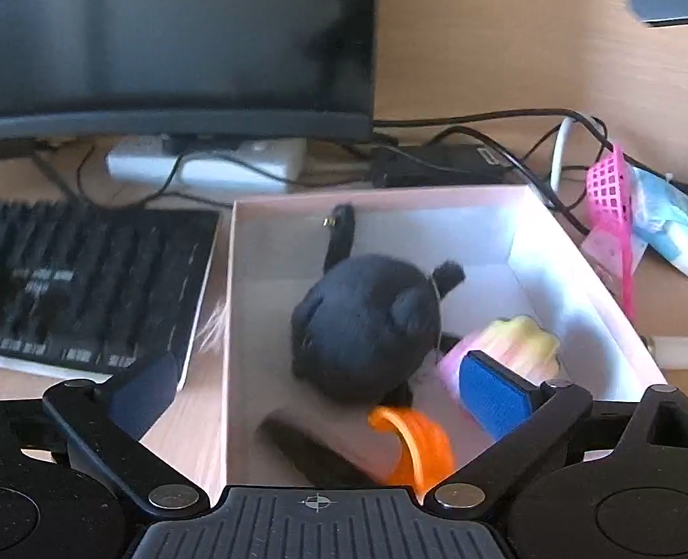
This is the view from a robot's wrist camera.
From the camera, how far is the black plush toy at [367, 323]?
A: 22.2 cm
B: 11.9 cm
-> A: 22.2 cm
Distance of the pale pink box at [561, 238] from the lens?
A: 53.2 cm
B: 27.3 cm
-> B: 27.3 cm
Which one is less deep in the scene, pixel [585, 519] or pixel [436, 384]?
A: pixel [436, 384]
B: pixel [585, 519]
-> B: pixel [585, 519]
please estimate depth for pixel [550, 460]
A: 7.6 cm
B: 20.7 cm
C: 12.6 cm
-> A: 7.6 cm
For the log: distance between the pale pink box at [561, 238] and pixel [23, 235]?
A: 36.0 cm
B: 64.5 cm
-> A: 36.0 cm
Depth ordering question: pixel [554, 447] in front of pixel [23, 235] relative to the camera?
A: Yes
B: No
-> A: Yes
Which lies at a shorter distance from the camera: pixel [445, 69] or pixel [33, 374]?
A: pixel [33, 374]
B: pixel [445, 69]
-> A: pixel [33, 374]
